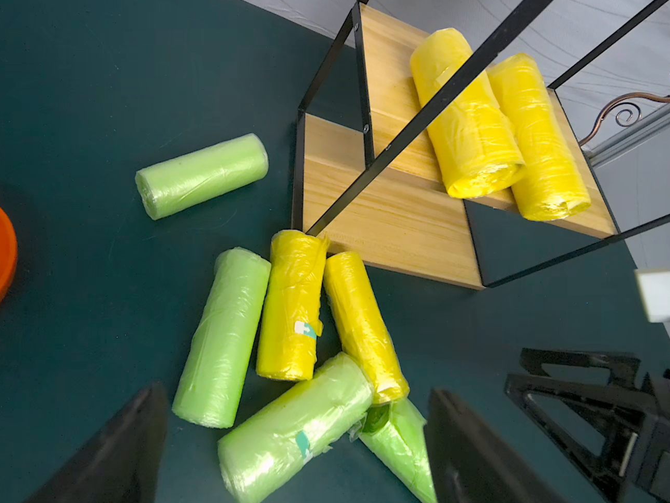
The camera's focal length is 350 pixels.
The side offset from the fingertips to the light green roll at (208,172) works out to 4 inches to the left.
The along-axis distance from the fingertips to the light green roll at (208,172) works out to 11 inches.
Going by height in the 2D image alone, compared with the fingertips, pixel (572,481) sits lower.
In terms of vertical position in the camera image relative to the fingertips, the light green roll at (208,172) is further up.
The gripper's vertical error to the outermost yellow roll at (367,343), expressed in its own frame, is 7 inches down.
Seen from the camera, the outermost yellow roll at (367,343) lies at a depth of 13 inches.
